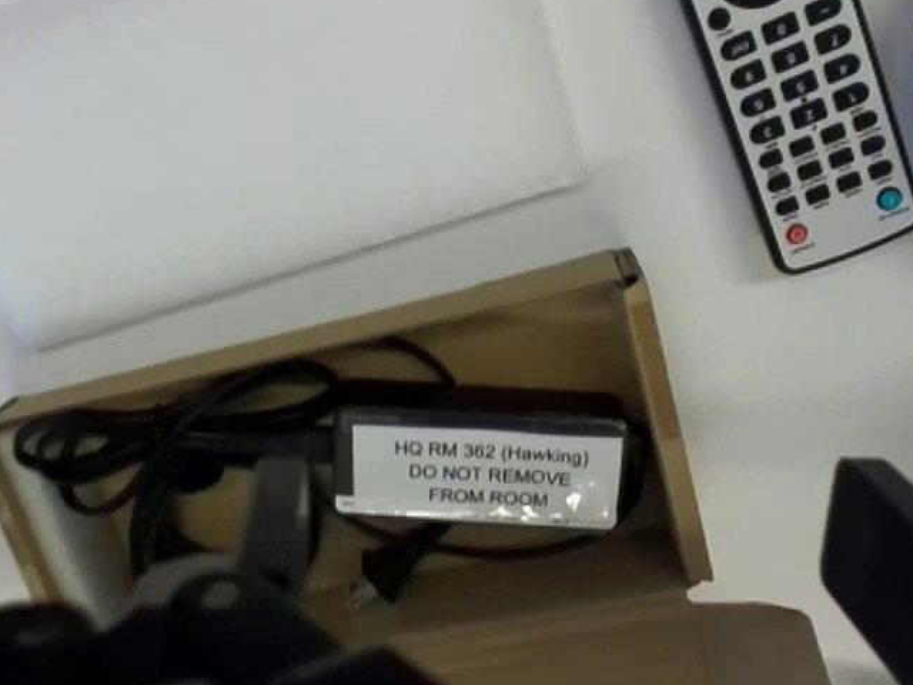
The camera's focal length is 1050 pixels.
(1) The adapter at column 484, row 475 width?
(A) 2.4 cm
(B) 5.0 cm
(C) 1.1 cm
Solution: B
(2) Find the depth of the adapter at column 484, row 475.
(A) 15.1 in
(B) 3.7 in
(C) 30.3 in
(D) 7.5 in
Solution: A
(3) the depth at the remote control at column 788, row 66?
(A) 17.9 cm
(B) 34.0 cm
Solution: B
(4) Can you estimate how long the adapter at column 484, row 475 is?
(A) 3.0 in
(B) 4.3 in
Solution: B
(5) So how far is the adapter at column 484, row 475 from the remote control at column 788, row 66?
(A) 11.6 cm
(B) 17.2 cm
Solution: B
